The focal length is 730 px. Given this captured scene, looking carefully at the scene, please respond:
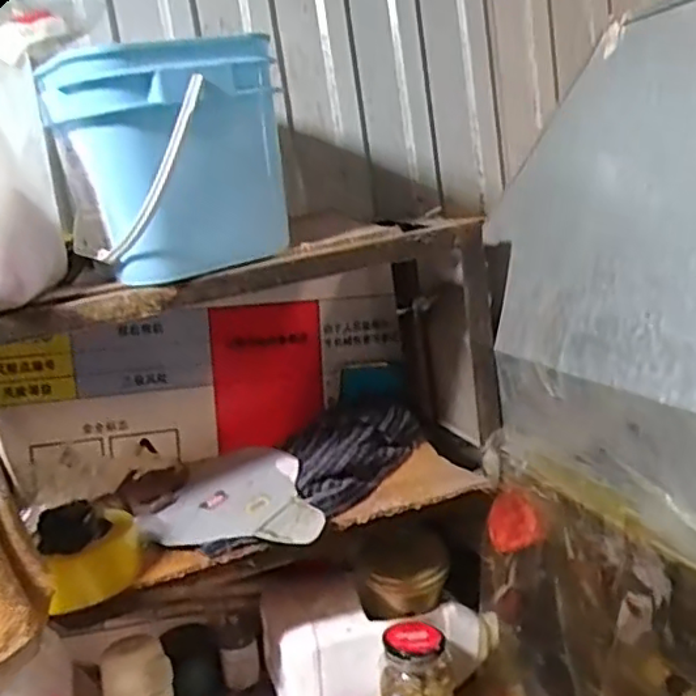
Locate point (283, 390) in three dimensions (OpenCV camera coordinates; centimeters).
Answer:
(-9.1, 6.0, 102.5)

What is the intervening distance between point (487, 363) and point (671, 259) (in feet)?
0.885

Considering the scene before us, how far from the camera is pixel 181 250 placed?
69.2cm

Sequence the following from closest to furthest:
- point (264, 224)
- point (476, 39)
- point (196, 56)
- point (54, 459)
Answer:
point (196, 56)
point (264, 224)
point (54, 459)
point (476, 39)

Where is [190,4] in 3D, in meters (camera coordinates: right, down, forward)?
(-0.204, -0.444, 0.943)

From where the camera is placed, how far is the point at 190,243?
69.7cm

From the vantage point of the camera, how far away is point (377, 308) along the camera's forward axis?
1.052 meters

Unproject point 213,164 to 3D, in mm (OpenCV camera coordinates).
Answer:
(-126, -173, 686)

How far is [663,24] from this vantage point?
630 millimetres

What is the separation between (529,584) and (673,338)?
0.373 metres

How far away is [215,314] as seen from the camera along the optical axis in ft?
3.293

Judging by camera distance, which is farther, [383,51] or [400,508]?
[383,51]

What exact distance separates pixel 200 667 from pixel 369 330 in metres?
0.505

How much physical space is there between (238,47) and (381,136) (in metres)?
0.379

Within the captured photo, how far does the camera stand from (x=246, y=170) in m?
0.712

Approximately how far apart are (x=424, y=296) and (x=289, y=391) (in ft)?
0.763

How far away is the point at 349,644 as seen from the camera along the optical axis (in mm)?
867

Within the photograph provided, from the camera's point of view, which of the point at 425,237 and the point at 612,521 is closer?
the point at 612,521

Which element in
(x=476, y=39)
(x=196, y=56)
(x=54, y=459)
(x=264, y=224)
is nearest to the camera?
(x=196, y=56)

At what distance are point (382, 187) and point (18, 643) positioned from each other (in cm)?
71.7

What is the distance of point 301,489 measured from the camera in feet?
2.666

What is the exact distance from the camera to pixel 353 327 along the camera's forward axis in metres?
1.044
